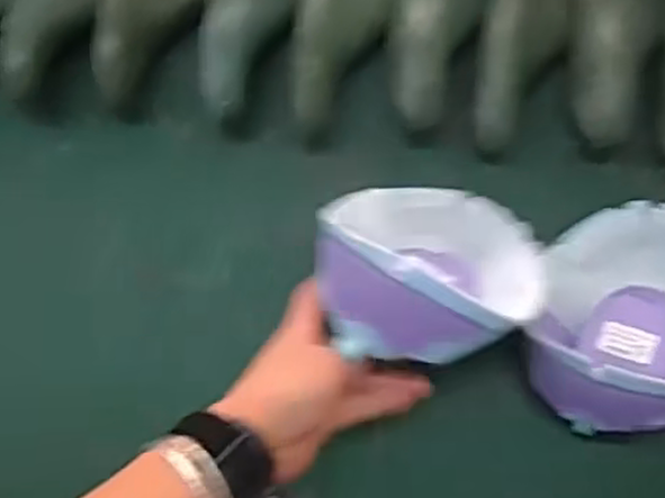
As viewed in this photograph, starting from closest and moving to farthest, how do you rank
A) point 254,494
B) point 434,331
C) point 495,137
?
point 254,494
point 434,331
point 495,137

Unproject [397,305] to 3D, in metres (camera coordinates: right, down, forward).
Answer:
(0.039, 0.033, 0.497)

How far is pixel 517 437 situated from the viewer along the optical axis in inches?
23.98

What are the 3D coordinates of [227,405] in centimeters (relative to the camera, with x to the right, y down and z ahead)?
(-5.4, 8.1, 44.1)

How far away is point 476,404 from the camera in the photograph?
0.595 m

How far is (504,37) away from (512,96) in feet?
0.151

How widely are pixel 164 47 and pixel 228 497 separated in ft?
1.136

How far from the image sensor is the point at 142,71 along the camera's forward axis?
0.612 metres

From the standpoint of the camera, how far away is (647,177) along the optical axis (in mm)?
602

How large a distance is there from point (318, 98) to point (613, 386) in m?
0.281

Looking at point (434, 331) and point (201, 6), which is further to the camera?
point (201, 6)

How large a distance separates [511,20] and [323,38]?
135mm

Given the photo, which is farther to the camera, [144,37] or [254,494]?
[144,37]

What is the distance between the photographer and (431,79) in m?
0.574

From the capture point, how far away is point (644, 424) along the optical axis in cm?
53.0

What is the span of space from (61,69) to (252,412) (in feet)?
1.098

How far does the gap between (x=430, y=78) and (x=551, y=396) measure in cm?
23.1

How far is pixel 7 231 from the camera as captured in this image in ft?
2.073

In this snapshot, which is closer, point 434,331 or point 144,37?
point 434,331

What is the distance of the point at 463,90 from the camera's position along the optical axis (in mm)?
610

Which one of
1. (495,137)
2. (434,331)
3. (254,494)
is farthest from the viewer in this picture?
(495,137)

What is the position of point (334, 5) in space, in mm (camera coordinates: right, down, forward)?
(2, -174, 582)

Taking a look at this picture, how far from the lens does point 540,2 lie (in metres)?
0.596
